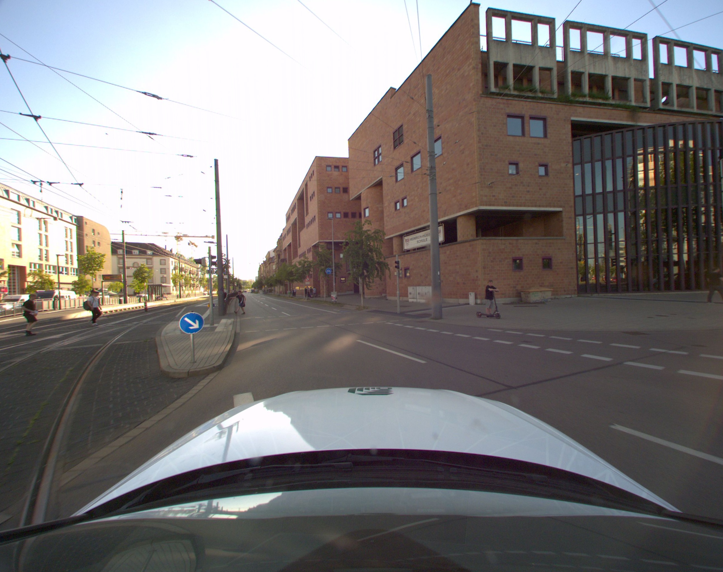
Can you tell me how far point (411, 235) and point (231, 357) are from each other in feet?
68.8

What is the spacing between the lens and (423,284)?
23535 millimetres

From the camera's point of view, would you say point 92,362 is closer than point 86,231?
Yes

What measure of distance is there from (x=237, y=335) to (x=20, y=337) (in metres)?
11.0

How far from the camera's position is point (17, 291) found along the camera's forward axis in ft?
149

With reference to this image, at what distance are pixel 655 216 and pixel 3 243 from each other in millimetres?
79859

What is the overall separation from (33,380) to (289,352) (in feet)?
16.1

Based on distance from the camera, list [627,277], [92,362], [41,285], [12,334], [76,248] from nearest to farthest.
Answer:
[92,362], [12,334], [627,277], [41,285], [76,248]

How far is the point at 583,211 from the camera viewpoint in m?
20.0

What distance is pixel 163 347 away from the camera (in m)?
7.66

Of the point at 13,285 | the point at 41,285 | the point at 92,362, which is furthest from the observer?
the point at 13,285

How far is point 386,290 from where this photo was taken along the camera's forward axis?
94.7 feet

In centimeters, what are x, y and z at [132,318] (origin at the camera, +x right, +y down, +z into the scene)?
(-1703, 247, 1967)

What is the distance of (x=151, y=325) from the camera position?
48.8 feet

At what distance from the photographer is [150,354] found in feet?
23.8

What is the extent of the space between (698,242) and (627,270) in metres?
4.63

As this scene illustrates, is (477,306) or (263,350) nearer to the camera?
(263,350)

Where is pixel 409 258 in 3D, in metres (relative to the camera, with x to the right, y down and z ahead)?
(4.02, -2.39, 25.21)

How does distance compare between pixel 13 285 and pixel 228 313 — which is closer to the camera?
pixel 228 313

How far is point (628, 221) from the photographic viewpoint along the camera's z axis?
2299 cm

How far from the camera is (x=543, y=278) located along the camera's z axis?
62.7 ft

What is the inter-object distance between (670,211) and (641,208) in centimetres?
166

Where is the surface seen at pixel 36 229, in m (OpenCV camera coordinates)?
(-59.40, -9.81, 48.73)
